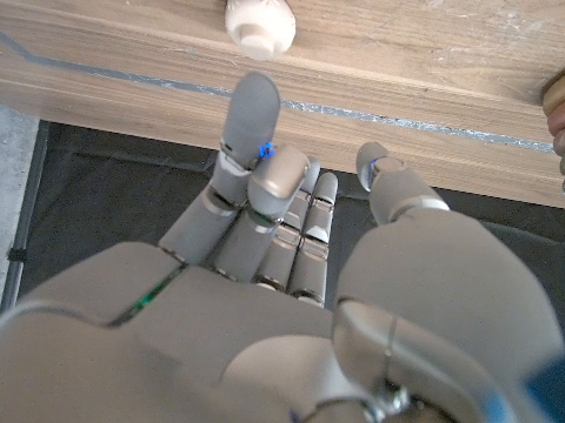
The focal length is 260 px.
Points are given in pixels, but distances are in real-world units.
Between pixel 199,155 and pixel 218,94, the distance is 9.9 inches.
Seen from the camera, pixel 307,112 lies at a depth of 13.1 inches.
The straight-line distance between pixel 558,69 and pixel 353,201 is 14.9 inches.
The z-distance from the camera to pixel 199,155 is 22.0 inches.
